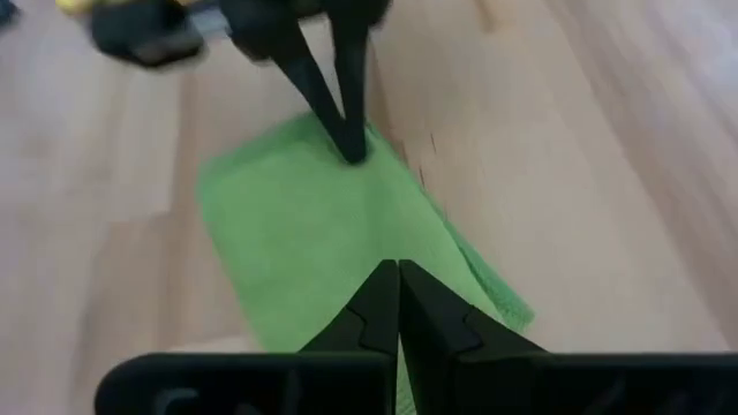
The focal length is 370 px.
Is pixel (285, 36) more than 30 cm from where the picture was taken? no
For this image, determine the depth of pixel (631, 131). about 19.3 cm
how far away is pixel (17, 175) from the camera in this shot about 25.3 cm
Estimate the camera's range to pixel (333, 325). about 6.7 cm
How far does pixel (333, 325) sit from pixel (324, 218)? about 13.2 cm
is the camera less than 9.7 cm away from pixel (332, 161) no
Estimate the distance from the camera to pixel (324, 218). about 19.7 cm
